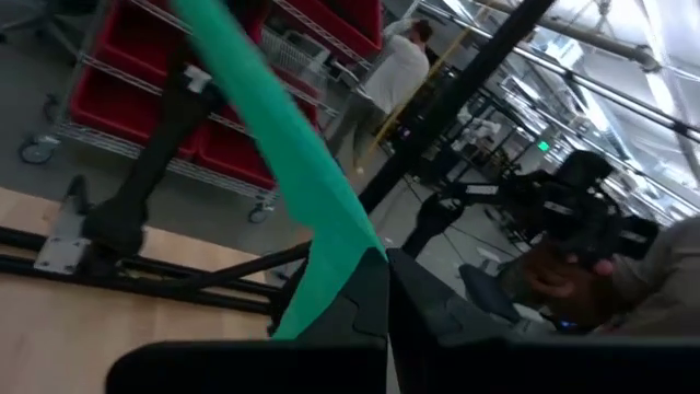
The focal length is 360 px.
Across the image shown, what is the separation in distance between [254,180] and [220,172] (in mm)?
205

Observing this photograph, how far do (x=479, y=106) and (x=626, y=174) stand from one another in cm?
219.1

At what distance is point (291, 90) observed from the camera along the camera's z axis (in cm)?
211.2

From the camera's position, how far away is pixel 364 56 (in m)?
2.10

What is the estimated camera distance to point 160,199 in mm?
2029

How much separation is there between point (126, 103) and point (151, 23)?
0.41m

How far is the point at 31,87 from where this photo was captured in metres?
2.02

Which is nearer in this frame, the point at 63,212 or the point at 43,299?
the point at 43,299

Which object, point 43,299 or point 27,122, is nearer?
point 43,299

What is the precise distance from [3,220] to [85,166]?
4.838 ft

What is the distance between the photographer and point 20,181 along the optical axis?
153.5 centimetres

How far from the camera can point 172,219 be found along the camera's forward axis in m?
1.97

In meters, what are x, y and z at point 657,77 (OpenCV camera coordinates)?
(3.105, -1.247, 3.557)

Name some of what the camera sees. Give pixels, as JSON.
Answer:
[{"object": "flat strip", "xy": [326, 287]}]

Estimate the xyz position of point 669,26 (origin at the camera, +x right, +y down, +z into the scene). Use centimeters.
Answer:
(299.7, -163.2, 331.2)

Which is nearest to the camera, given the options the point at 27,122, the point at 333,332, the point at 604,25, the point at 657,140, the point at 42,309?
the point at 333,332

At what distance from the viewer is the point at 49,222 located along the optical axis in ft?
2.12

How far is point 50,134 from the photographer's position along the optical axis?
72.27 inches
